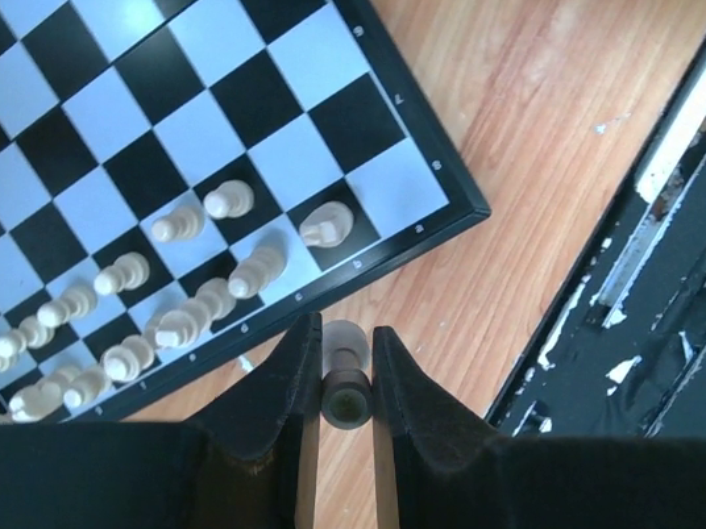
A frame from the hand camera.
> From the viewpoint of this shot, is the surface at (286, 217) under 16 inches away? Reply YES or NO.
YES
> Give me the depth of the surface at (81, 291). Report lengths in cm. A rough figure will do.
about 27 centimeters
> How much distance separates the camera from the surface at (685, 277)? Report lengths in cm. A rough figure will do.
about 25 centimeters
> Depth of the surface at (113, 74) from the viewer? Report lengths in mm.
about 249 millimeters
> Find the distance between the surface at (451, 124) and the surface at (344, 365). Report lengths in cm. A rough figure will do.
about 15 centimeters
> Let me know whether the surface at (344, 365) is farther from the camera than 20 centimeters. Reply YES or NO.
NO
